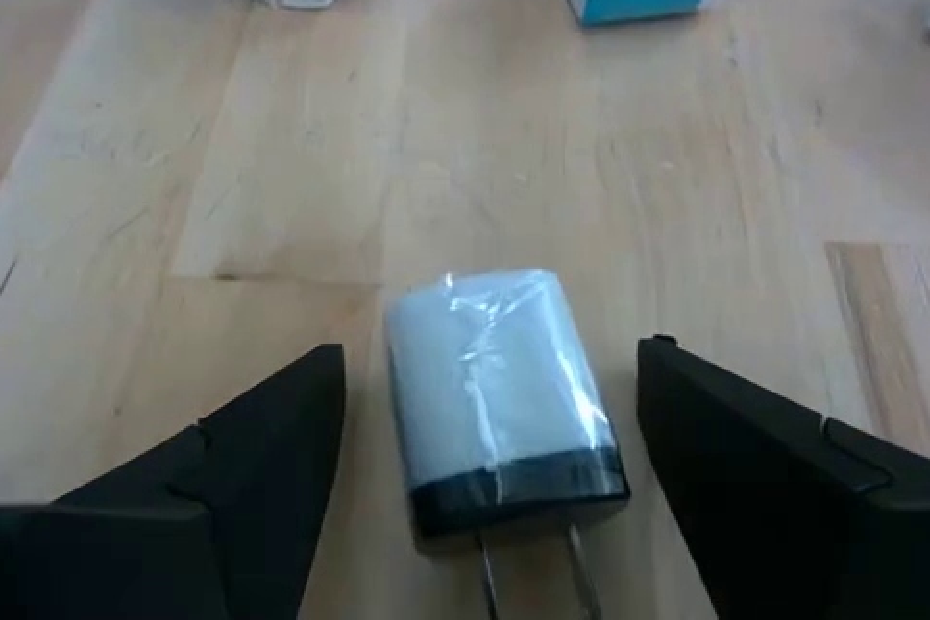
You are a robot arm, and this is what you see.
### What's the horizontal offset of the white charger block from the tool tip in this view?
For the white charger block: 0.4 centimetres to the left.

